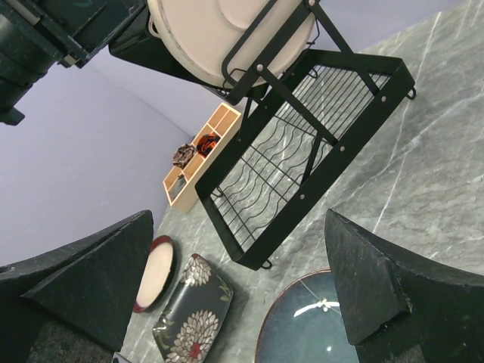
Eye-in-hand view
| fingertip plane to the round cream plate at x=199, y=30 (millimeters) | 254 |
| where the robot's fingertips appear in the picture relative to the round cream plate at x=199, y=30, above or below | below |
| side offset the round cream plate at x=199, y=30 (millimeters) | left 50 |
